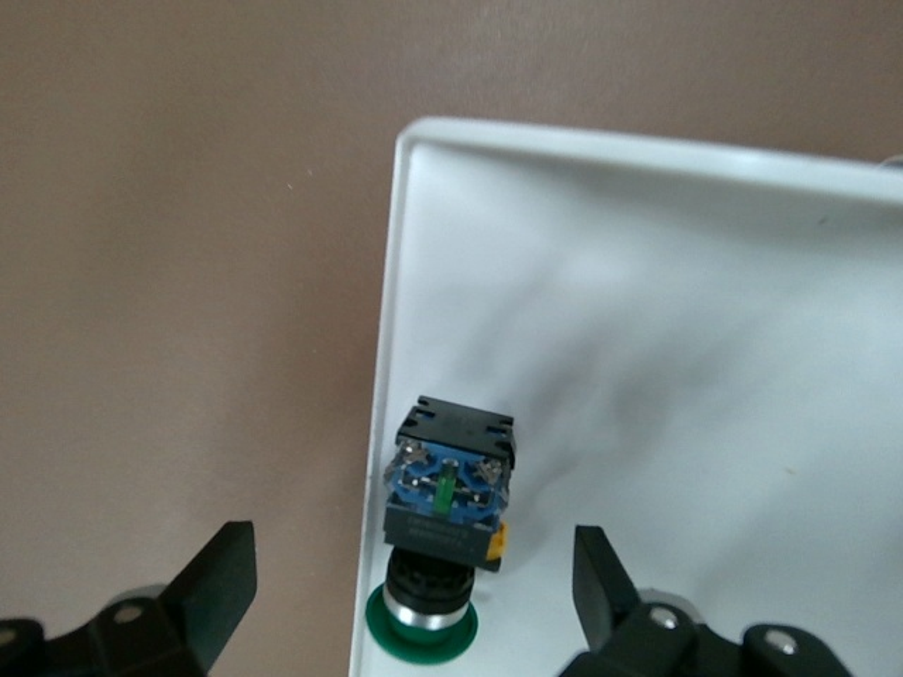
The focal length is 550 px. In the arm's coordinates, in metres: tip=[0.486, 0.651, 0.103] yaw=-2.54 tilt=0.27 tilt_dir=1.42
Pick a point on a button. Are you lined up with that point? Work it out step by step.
Button: pixel (449, 515)
Going straight down, the gripper lands at: (432, 504)
Gap right in the picture ≈ 0.006 m
Gap up in the picture ≈ -0.004 m
Picture right, in the arm's axes = (cos(yaw), sin(yaw)) = (cos(-2.54), sin(-2.54)) = (-0.824, -0.566)
Picture up, in the arm's axes = (-sin(yaw), cos(yaw)) = (0.566, -0.824)
Move = gap right × picture right + gap up × picture up = 0.006 × (-0.824, -0.566) + (-0.004) × (0.566, -0.824) = (-0.007, 0.000) m
Target = tip + move = (0.486, 0.651) + (-0.007, 0.000) = (0.479, 0.651) m
Length of the move = √((-0.007)² + 0.000²) = 0.007 m
Lined up (within 0.02 m)? 0.007 < 0.02, so yes
